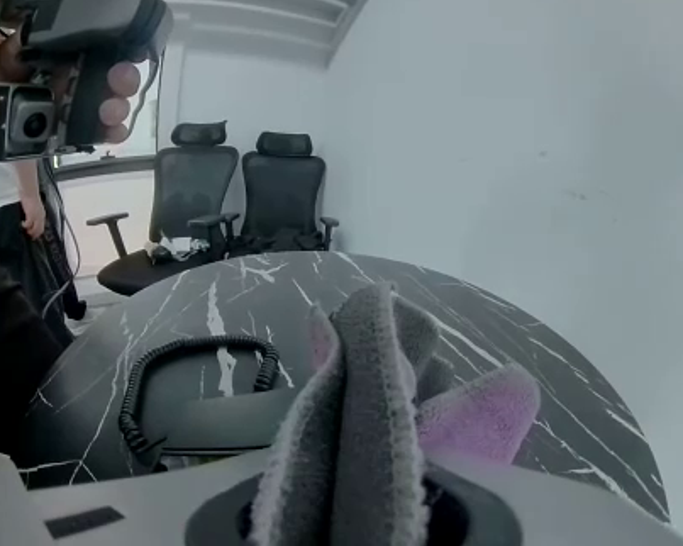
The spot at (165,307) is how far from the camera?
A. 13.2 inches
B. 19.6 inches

A. 13.2 inches

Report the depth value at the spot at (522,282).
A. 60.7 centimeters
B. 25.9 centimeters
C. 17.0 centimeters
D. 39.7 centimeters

A. 60.7 centimeters

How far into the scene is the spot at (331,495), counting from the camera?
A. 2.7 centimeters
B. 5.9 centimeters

B. 5.9 centimeters

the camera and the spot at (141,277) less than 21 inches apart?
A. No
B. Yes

A. No

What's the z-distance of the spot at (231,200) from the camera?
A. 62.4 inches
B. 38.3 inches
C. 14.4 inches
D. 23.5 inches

A. 62.4 inches

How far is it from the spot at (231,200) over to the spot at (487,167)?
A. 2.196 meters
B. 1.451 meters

B. 1.451 meters

